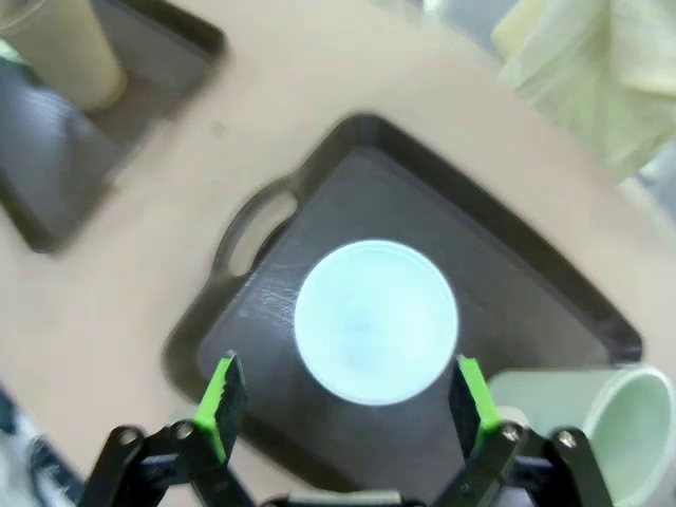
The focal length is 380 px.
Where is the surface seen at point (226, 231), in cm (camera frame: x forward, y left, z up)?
(29.6, 9.2, 2.4)

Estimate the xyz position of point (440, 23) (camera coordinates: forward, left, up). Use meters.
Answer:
(0.375, -0.115, 0.277)

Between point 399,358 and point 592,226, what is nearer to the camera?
point 399,358

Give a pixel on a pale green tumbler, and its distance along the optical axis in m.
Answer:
(623, 424), 0.196 m

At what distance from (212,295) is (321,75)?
0.232 metres

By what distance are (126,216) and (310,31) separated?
26.3 centimetres

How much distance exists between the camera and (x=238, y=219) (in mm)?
295

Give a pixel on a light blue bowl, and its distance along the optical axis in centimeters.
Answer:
(374, 319), 26.6 centimeters

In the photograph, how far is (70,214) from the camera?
30.2 centimetres

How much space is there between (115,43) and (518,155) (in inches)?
18.09

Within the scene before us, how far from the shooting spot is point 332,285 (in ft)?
0.865

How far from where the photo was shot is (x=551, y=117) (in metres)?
0.369

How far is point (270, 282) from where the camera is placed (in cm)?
30.8

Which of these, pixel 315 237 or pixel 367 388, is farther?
pixel 315 237

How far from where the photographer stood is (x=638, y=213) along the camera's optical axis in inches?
14.20

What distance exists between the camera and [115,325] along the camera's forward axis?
0.970 feet

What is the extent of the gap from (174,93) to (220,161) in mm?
94

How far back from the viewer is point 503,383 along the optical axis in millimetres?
282

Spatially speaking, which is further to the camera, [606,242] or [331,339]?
[606,242]
